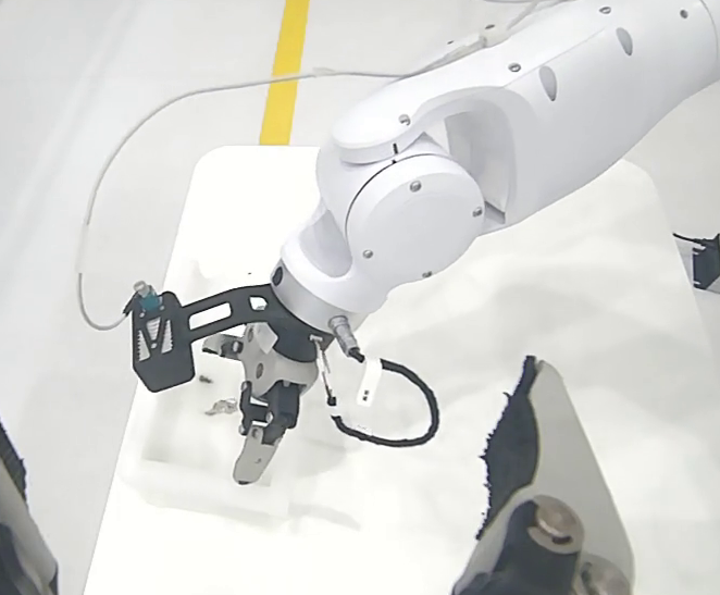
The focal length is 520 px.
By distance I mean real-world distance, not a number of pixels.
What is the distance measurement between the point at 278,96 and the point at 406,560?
1703 mm

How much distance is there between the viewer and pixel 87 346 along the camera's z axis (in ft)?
4.02

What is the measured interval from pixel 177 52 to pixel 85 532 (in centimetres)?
179.6

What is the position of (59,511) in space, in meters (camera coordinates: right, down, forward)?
(-0.639, 0.467, 0.992)

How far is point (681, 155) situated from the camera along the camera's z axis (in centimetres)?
178.8

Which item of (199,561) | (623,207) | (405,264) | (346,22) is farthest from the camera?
(346,22)

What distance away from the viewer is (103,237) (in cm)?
143.6

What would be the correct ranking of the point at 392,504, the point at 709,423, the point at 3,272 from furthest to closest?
the point at 3,272 > the point at 709,423 > the point at 392,504

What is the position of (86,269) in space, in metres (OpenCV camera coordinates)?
(-0.770, -0.086, 1.367)

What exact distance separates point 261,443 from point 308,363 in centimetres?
7.5

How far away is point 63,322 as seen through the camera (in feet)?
4.13

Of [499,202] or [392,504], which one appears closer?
[499,202]

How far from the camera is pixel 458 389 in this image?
567 mm

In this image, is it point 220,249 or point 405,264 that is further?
point 220,249

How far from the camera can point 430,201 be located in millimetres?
293

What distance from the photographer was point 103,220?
147.6cm

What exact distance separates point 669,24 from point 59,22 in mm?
2572

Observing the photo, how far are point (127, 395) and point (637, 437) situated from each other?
101.9 cm

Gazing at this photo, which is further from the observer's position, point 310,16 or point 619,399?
point 310,16

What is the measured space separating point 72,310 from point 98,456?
43.2 centimetres

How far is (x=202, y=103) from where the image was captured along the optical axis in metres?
1.81

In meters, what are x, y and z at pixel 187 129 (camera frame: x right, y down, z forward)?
(-0.580, -0.579, 1.729)

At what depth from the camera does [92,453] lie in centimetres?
107.5
